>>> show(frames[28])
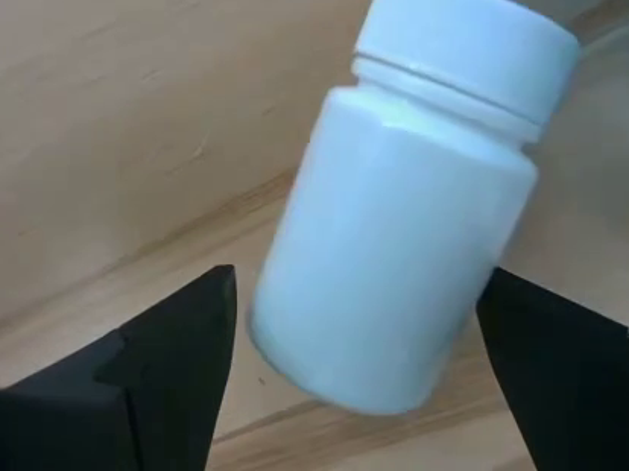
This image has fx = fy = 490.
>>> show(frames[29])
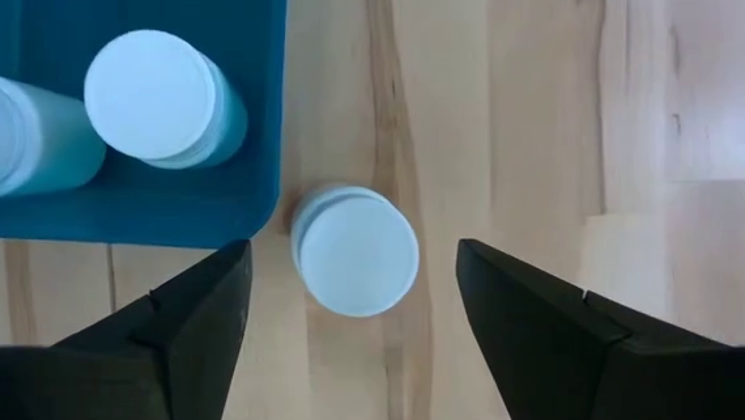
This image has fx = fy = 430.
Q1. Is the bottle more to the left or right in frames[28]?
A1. right

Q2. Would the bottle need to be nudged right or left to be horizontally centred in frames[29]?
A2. right

